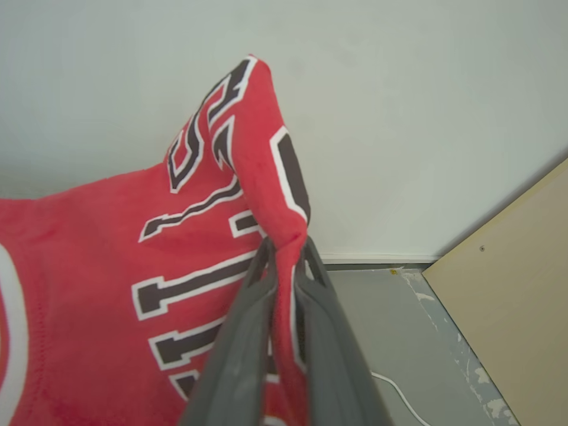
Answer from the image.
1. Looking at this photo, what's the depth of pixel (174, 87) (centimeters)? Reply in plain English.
Pixel (174, 87) is at a depth of 31.2 centimeters.
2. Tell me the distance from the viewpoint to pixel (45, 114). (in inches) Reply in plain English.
From where the picture was taken, pixel (45, 114) is about 11.9 inches away.
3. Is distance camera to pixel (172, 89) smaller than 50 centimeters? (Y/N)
Y
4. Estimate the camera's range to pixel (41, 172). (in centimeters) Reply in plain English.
The z-distance from the camera to pixel (41, 172) is 33.9 centimeters.
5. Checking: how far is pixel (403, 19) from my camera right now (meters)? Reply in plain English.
Seen from the camera, pixel (403, 19) lies at a depth of 0.304 meters.
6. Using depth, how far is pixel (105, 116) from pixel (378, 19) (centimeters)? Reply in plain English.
In the real scene, pixel (105, 116) and pixel (378, 19) are separated by 30.3 centimeters, point to point.
